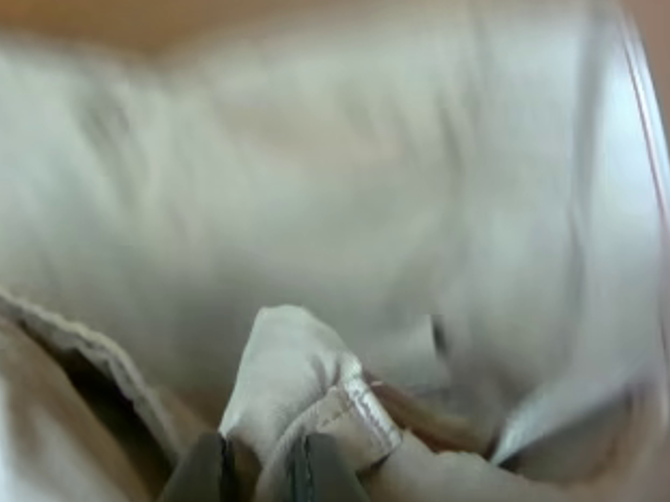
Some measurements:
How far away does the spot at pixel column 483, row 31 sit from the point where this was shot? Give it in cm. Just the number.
33.8
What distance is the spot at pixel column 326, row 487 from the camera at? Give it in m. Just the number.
0.076
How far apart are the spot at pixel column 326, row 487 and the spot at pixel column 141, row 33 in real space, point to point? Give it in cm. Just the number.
36.3
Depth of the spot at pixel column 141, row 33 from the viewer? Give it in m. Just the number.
0.388
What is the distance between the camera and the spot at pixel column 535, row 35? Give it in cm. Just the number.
33.3
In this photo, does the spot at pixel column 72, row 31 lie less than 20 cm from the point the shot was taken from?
no
